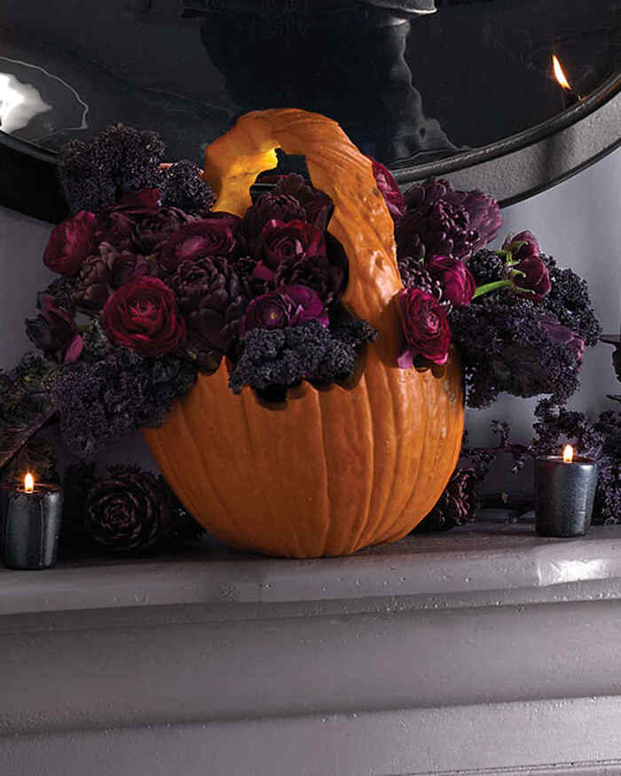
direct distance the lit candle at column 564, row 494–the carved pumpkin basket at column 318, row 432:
25.5 cm
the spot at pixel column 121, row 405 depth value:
112.1 cm
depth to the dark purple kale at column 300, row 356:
110.5 cm
